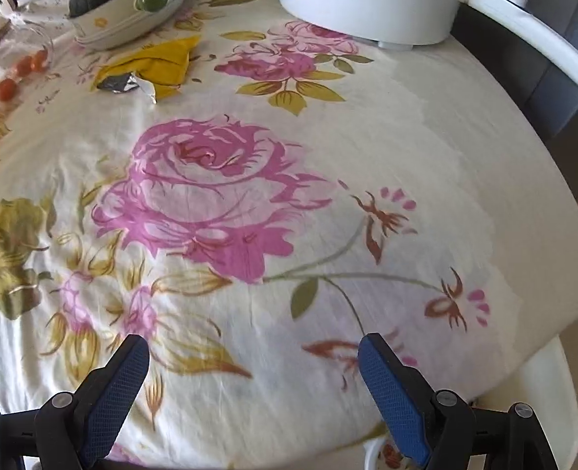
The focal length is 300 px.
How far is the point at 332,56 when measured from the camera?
25.8 centimetres

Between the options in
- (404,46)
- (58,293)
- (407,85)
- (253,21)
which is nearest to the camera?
(58,293)

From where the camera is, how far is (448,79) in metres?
0.248

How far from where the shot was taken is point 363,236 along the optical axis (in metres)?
0.183

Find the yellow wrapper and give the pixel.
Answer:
(160, 62)

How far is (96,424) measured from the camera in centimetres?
5.6

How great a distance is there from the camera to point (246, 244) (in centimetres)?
18.3

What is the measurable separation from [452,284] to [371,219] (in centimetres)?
6.8

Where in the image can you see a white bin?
(546,412)

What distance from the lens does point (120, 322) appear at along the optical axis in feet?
0.551

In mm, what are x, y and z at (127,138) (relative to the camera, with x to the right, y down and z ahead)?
(-138, -87, 227)

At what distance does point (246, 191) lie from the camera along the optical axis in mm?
198

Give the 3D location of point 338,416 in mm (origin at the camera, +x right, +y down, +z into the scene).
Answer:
(30, 97, 141)

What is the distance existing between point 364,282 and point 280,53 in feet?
0.757

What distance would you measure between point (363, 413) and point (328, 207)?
0.126 meters

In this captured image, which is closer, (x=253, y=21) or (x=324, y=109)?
(x=324, y=109)

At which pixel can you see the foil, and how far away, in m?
(121, 84), 0.249 m

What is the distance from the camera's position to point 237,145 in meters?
0.214

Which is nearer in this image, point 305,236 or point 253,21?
point 305,236

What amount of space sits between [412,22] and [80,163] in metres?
0.345
